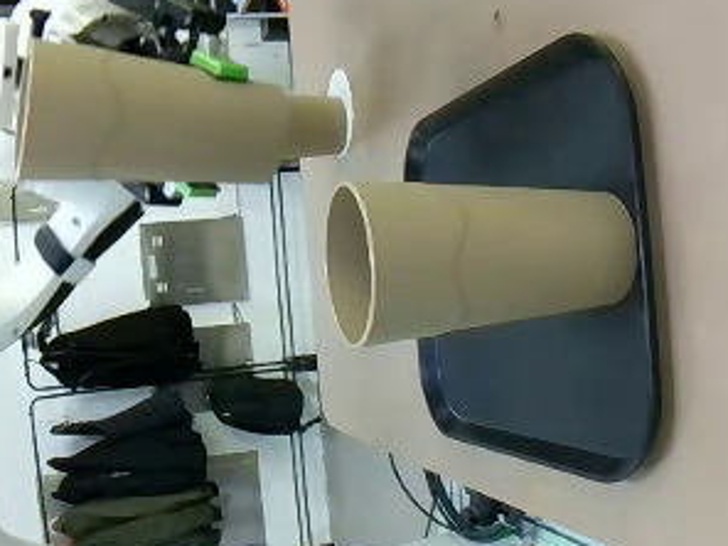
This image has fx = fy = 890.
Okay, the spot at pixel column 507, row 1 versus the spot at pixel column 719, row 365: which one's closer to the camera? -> spot at pixel column 719, row 365
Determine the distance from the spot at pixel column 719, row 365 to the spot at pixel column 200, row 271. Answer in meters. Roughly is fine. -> 3.9
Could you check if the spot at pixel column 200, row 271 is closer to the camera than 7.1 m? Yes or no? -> Yes.
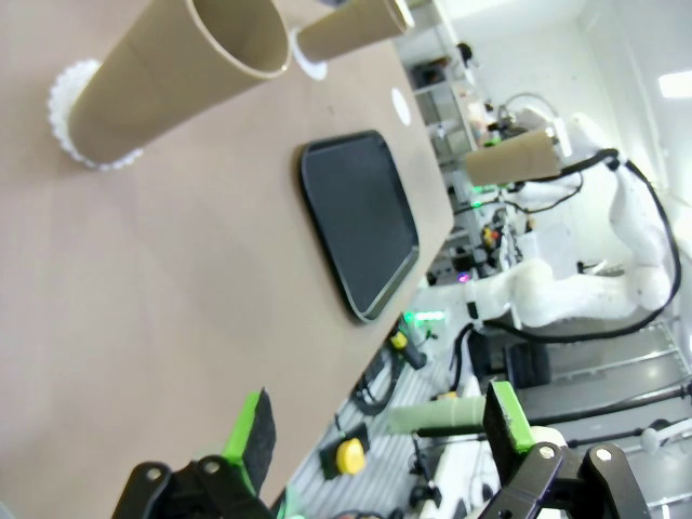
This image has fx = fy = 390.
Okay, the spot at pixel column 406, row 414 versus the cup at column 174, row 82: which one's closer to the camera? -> cup at column 174, row 82
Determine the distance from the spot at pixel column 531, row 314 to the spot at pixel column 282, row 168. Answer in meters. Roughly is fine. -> 0.7
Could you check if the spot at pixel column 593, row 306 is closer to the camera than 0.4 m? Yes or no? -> No.
